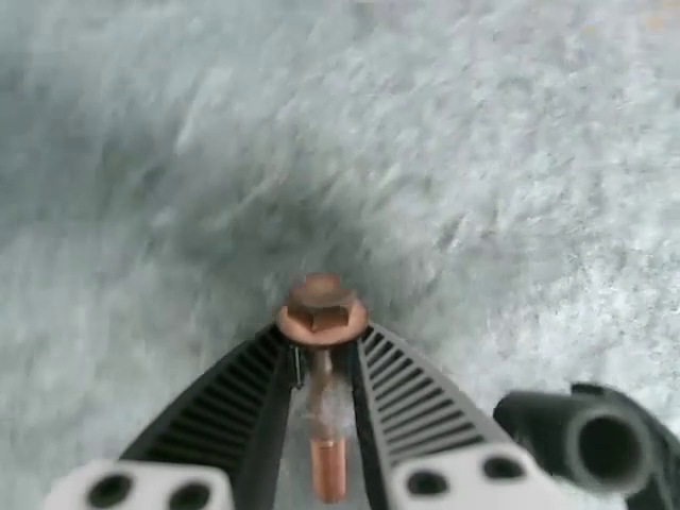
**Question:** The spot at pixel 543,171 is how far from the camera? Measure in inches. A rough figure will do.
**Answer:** Roughly 8in.

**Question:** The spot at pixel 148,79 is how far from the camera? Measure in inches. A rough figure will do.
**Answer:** Roughly 6in.

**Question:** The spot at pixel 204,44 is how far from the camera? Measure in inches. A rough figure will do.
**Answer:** Roughly 7in.

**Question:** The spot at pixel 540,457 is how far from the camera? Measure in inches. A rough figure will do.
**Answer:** Roughly 4in.

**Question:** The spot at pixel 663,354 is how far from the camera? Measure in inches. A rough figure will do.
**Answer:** Roughly 8in.

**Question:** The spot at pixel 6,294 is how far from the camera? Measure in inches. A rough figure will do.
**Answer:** Roughly 6in.

